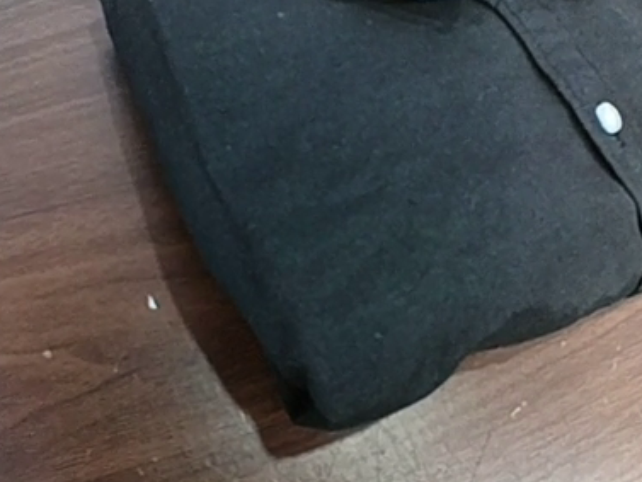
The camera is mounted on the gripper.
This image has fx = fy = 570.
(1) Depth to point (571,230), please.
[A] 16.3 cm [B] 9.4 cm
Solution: [A]
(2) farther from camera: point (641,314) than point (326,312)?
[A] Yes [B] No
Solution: [A]
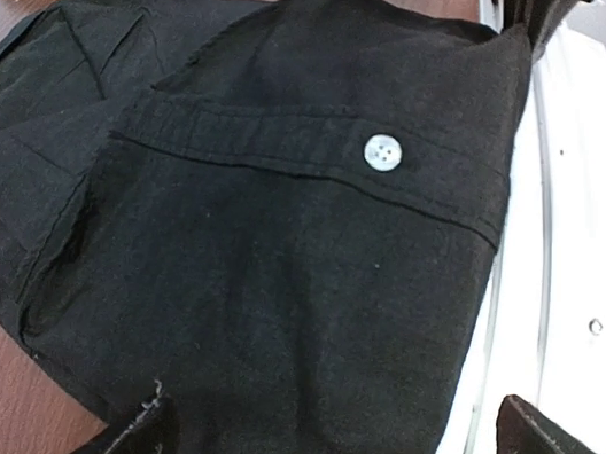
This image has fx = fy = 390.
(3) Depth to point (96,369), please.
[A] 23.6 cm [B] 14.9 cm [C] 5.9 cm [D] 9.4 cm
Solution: [B]
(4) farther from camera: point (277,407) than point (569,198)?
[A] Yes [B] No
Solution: [B]
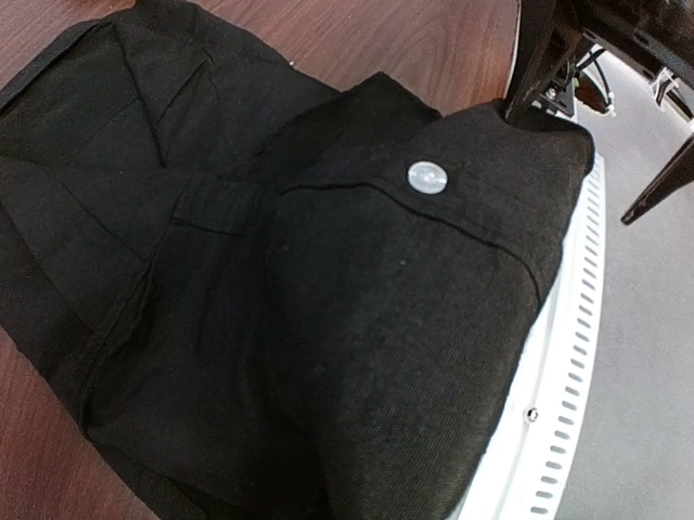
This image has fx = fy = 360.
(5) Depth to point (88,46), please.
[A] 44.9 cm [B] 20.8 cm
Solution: [B]
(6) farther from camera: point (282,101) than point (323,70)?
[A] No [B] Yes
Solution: [A]
